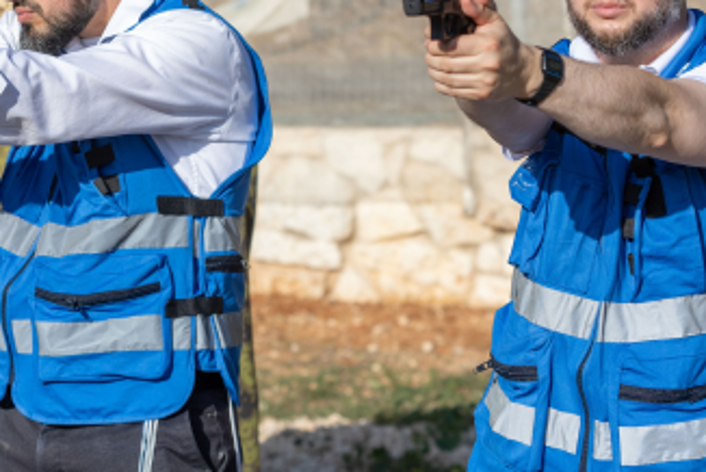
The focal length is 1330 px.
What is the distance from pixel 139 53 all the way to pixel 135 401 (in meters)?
0.70

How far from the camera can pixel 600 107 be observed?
82.3 inches

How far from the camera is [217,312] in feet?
9.00

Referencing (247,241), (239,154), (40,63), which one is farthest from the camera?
(247,241)

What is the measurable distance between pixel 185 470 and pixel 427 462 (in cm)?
321

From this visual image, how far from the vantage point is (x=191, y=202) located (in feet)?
8.88

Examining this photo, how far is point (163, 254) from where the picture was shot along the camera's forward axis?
2673 mm

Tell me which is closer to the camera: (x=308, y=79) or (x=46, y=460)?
(x=46, y=460)

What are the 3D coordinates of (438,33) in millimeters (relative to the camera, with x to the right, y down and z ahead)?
(131, -309, 2035)

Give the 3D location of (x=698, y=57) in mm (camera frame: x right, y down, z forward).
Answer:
(642, -334, 2525)

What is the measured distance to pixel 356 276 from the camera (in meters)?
8.57

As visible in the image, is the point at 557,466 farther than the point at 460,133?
No

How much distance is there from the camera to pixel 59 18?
2.71 m

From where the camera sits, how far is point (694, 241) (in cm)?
243

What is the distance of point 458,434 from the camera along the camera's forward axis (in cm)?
611

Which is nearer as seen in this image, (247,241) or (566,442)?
(566,442)

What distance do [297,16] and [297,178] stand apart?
3.38 ft

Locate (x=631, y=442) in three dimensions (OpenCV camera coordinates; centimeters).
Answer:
(48, 36, 240)

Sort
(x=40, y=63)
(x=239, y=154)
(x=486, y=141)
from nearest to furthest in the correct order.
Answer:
(x=40, y=63) < (x=239, y=154) < (x=486, y=141)

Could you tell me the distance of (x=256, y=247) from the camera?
8660 mm

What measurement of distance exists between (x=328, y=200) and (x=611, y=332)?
6.05m

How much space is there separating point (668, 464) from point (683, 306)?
0.91 feet

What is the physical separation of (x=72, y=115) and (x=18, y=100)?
12 centimetres
